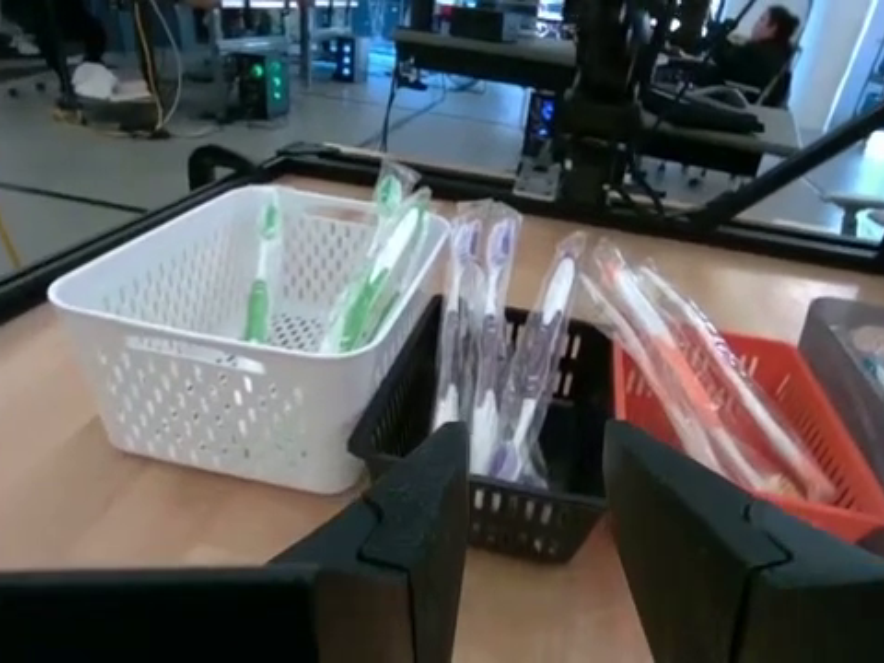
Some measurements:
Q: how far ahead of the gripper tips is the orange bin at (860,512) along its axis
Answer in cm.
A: 11.1 centimetres.
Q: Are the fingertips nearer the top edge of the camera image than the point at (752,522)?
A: Yes.
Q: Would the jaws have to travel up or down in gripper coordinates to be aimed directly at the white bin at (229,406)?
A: Down.
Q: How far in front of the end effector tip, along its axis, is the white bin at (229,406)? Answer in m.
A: 0.130 metres.
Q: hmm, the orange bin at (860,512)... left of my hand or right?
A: Right.
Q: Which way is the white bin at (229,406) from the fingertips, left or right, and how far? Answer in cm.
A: Left 11.6 centimetres.
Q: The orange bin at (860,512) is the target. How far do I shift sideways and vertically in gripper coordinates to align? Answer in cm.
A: Right 14.9 centimetres, then down 9.7 centimetres.
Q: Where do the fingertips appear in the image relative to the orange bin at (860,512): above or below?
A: Above.
